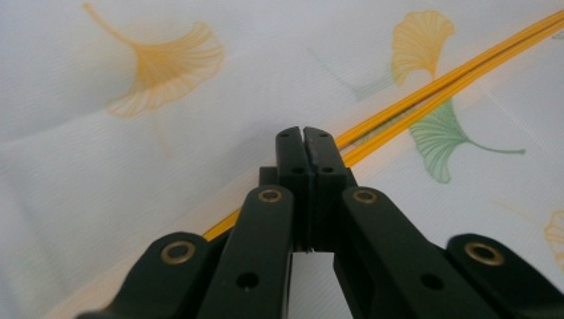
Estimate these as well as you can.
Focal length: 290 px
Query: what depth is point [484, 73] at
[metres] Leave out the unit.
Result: 0.159
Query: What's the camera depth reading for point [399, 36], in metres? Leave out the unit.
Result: 0.153
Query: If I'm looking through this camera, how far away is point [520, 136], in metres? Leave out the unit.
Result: 0.148
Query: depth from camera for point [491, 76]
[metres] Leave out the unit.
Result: 0.160
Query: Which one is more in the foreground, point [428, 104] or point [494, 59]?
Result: point [428, 104]
